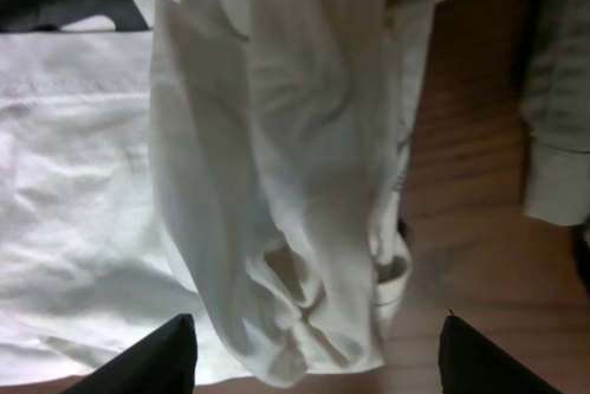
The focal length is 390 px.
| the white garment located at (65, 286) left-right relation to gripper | left |
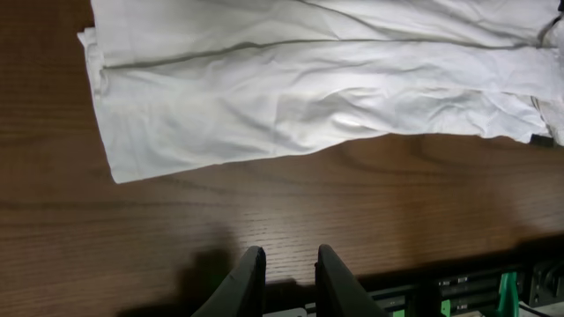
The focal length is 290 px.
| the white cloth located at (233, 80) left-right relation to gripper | left |
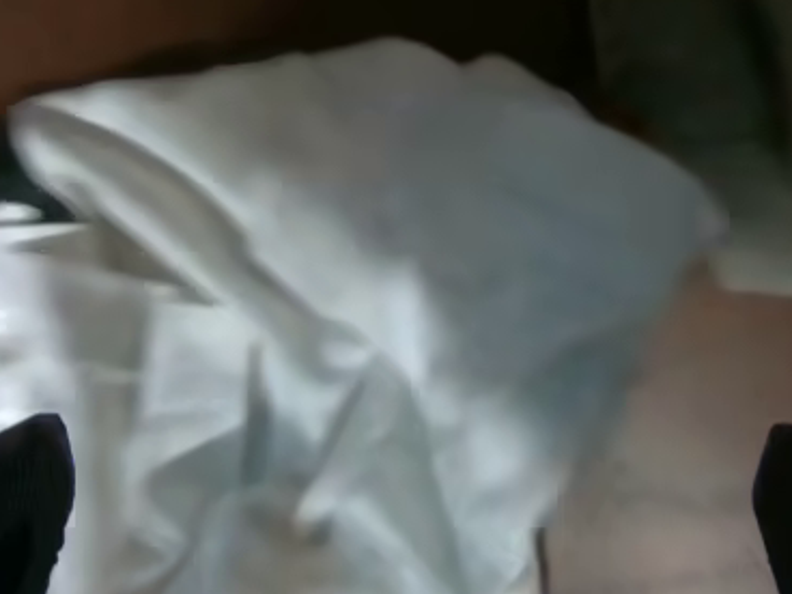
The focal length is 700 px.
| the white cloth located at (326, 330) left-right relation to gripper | left |
